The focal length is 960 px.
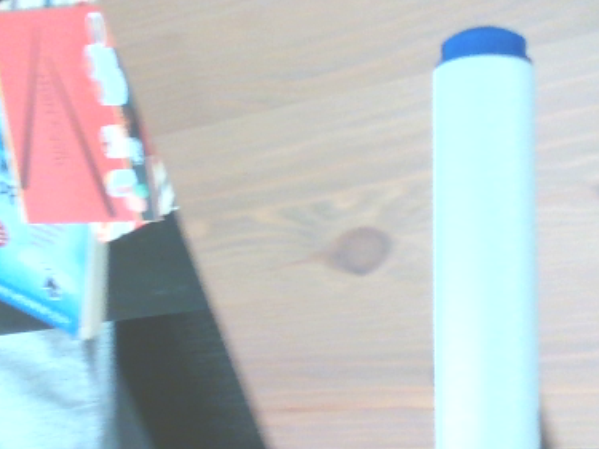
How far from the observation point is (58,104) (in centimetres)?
81.8

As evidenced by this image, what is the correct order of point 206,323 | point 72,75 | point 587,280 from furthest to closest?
point 206,323
point 72,75
point 587,280

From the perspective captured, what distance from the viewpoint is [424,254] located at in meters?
0.438

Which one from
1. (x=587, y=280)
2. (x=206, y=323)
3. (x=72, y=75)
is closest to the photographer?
(x=587, y=280)

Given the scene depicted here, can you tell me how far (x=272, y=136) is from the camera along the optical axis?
1.471 feet

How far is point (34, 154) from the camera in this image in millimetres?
842

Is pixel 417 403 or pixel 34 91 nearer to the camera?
pixel 417 403

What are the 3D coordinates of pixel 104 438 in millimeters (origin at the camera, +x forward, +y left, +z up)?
(1182, 239, -263)

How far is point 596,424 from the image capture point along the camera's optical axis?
43.2 centimetres

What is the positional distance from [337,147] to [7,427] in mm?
823

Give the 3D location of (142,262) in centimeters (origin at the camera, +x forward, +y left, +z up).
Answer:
(89.9, 14.6, -3.6)

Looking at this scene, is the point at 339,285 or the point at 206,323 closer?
the point at 339,285

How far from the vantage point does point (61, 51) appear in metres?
0.803

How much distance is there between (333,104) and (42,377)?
2.662ft

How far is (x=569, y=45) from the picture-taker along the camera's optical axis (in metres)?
0.377

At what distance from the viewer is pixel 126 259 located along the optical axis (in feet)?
2.966

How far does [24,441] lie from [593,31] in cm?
93.4

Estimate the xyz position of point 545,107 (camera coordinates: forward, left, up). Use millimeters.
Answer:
(389, -97, 46)

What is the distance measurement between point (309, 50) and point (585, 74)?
116 millimetres

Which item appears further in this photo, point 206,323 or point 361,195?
point 206,323

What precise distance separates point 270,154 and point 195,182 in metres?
0.047

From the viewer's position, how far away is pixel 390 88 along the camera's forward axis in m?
0.415

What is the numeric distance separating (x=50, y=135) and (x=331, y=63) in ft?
1.539
